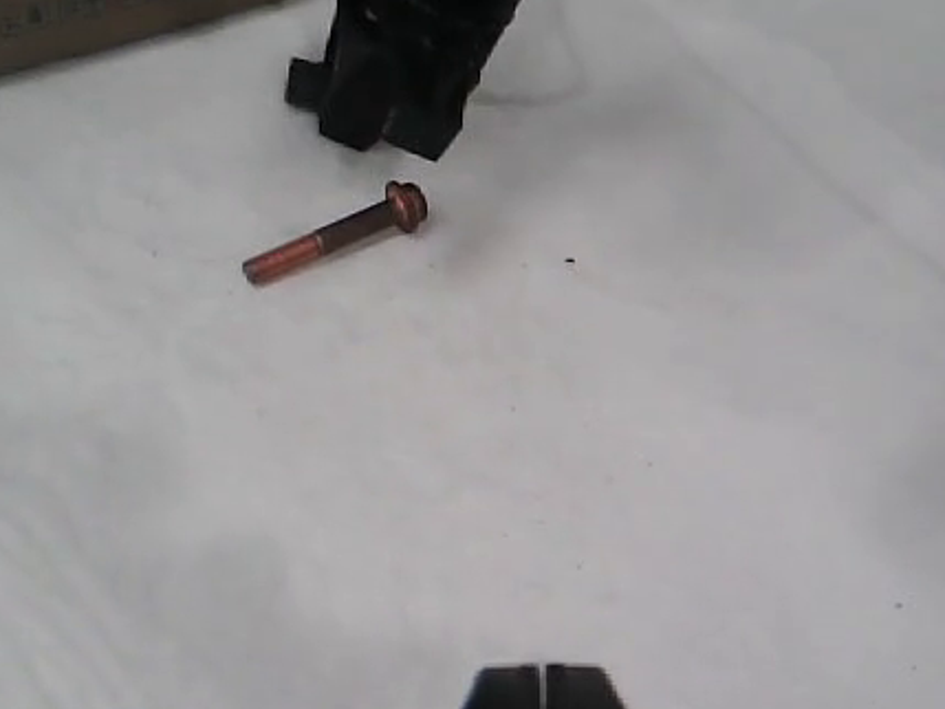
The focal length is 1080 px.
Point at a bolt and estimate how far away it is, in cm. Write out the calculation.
Location: (340, 232)
Endpoints: (257, 285), (424, 195)
Apparent size = √((424 − 257)² + (285 − 195)²) = 190 px
Actual size ≈ 7.4 cm
Distance = focal length × actual size ÷ apparent size = 1080 × 7.4 ÷ 190 = 42.1 cm
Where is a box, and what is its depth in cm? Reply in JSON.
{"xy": [67, 20], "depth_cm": 42.1}
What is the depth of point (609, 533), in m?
0.404
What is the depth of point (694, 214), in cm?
48.5
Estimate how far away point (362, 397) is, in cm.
40.4
